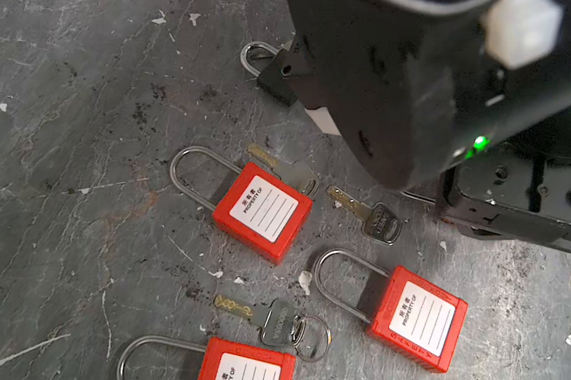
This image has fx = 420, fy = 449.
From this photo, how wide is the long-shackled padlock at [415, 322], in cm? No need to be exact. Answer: 4 centimeters.
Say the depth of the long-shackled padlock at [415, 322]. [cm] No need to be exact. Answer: 23 centimeters.
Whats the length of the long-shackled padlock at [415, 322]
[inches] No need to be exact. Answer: 4 inches.
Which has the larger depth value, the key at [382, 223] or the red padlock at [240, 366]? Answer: The key.
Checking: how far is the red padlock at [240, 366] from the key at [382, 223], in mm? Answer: 115 millimeters.
